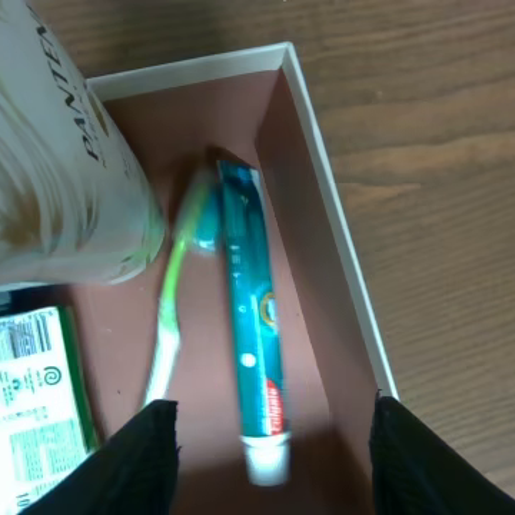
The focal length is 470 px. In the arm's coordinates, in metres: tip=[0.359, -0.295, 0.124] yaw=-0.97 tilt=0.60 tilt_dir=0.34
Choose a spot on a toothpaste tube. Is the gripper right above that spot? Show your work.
Toothpaste tube: pixel (258, 358)
Where the gripper would land: (213, 360)
Error right in the image ≈ 0.019 m
Error up in the image ≈ 0.003 m
Image right, in the arm's axes = (cos(yaw), sin(yaw)) = (cos(-0.97), sin(-0.97)) = (0.565, -0.825)
Image up, in the arm's axes = (-sin(yaw), cos(yaw)) = (0.825, 0.565)
Move = error right × image right + error up × image up = 0.019 × (0.565, -0.825) + 0.003 × (0.825, 0.565) = (0.013, -0.014) m
New position = tip + move = (0.359, -0.295) + (0.013, -0.014) = (0.372, -0.309) m
Length of the move = √(0.013² + (-0.014)²) = 0.019 m
Lined up (within 0.02 m)? 0.019 < 0.02, so yes
